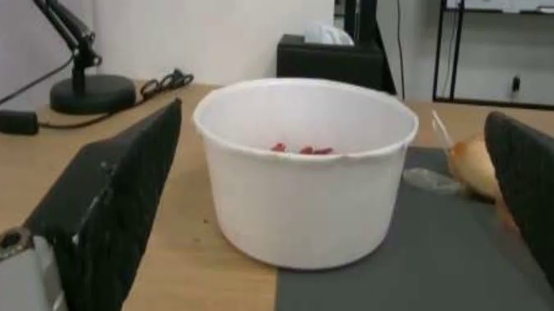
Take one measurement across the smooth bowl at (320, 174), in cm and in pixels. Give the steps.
Actual span: about 17.8 cm
Endpoints: (208, 174), (401, 174)
Span in the image = 401 - 208 = 193 px
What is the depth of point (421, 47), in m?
2.979
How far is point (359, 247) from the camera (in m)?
0.369
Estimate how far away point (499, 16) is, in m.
2.925
